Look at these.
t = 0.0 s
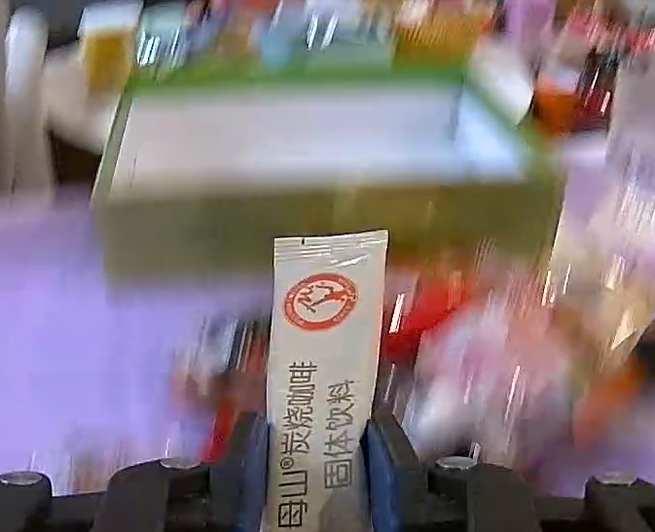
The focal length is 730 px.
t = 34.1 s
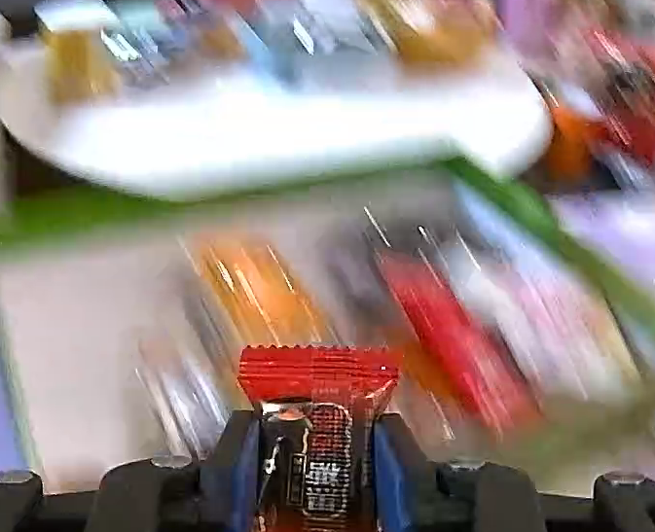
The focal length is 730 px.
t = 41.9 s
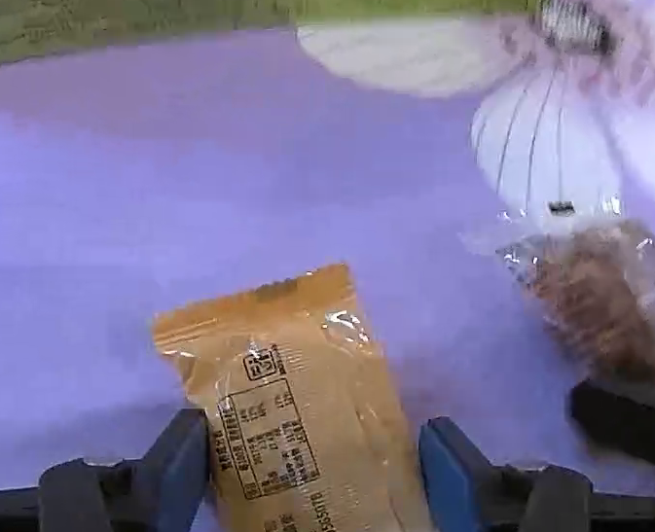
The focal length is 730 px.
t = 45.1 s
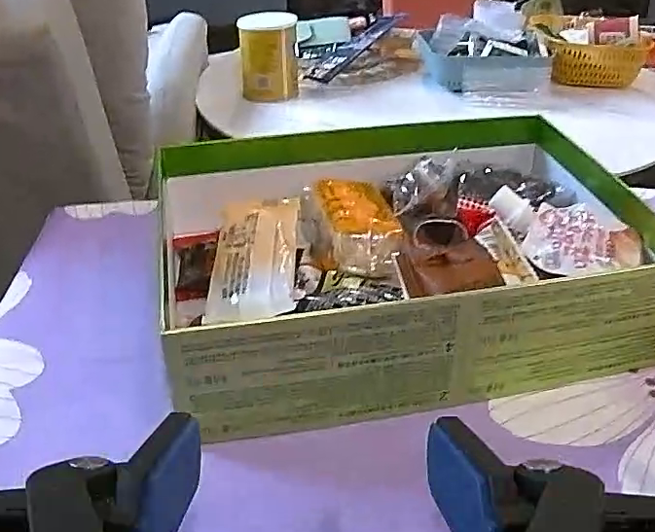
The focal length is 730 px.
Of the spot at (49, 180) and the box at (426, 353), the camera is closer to the box at (426, 353).
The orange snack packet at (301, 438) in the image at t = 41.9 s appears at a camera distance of 0.148 m.
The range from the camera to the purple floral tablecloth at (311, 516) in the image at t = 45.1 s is 0.300 m.
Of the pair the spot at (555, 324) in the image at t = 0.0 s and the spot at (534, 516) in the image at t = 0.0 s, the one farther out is the spot at (555, 324) in the image at t = 0.0 s.
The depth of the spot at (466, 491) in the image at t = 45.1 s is 0.114 m.
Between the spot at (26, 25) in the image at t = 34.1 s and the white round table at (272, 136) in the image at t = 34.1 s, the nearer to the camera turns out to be the white round table at (272, 136) in the image at t = 34.1 s.
